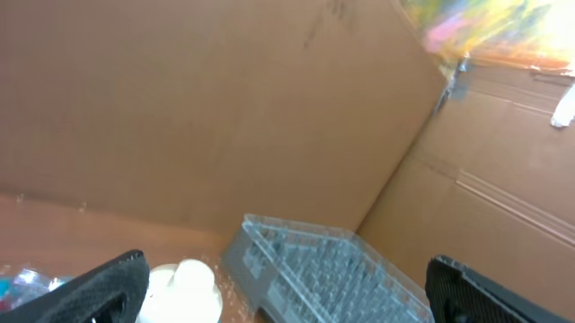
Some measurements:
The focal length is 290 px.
Question: Kindly provide the distance between point x=271, y=162 and point x=476, y=20. [cm] No need to be exact. Return JSON.
Answer: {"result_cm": 80}

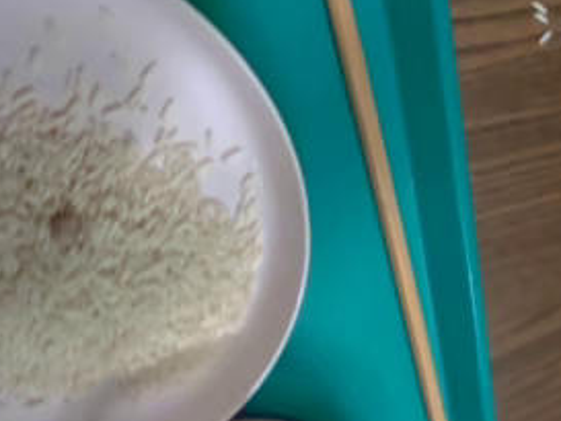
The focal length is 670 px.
Question: Kindly provide the distance between point x=313, y=257 and point x=255, y=403. [cm] No need to be exact. Return JSON.
Answer: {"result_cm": 7}

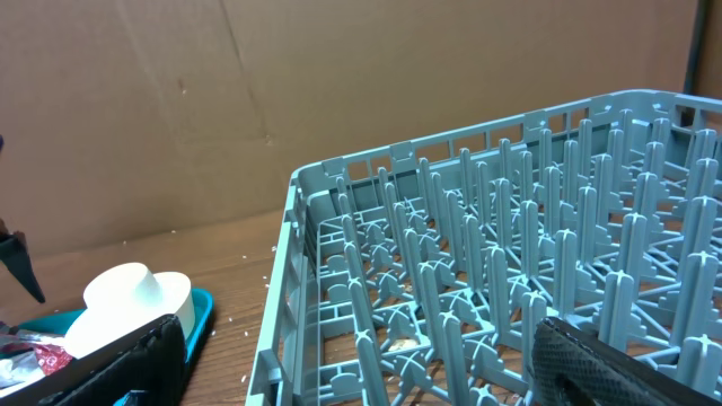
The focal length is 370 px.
Question: Kindly provide the distance between point x=483, y=223 and point x=181, y=291. [cm] No need to be exact. Return JSON.
Answer: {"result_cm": 34}

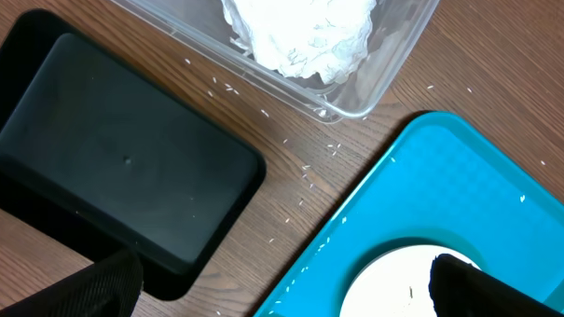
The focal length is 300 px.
Question: Kindly provide the distance between point x=401, y=197 and point x=456, y=213. [cm] No need to be exact. Return JSON.
Answer: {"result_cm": 7}

